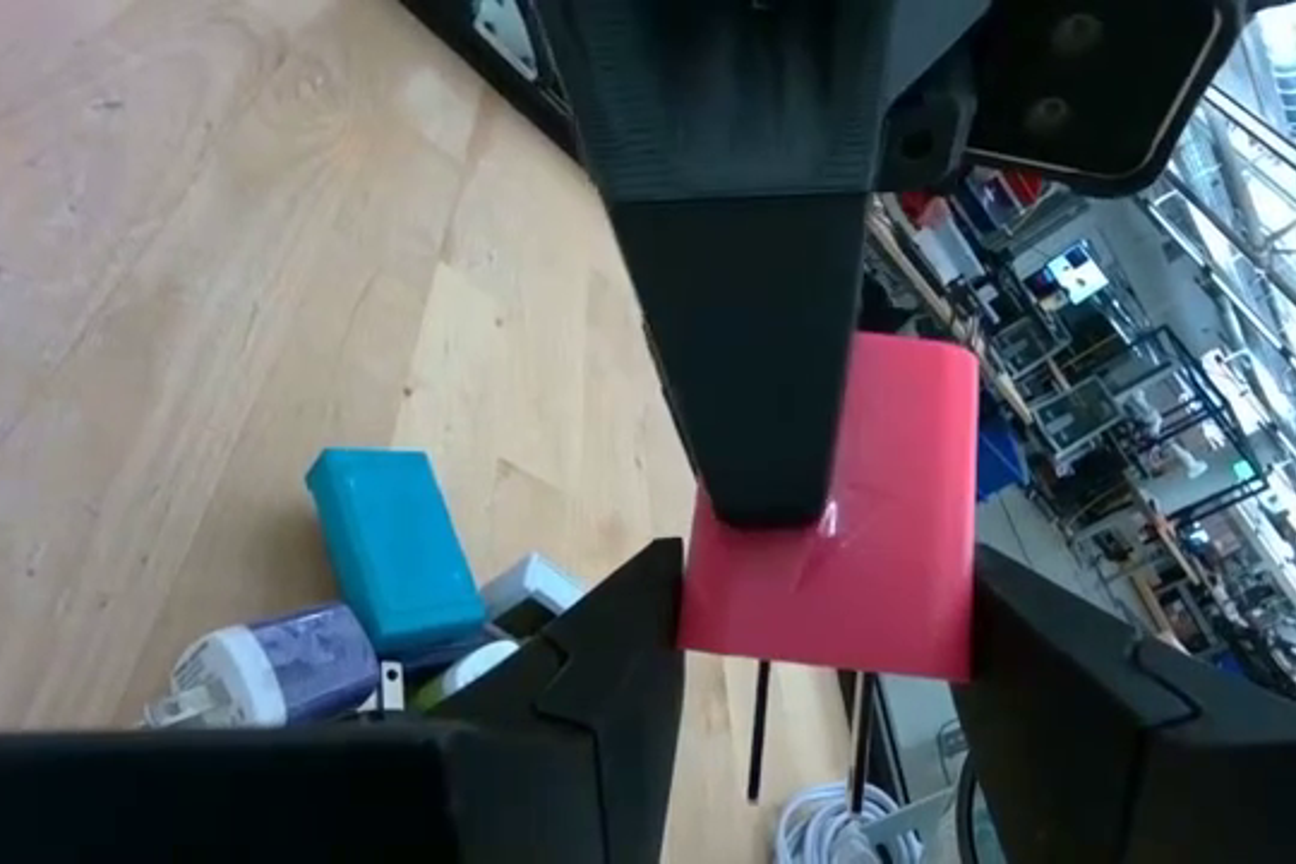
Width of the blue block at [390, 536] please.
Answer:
3.6 cm
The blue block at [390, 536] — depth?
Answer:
22.6 cm
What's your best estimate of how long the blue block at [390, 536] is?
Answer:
6.5 cm
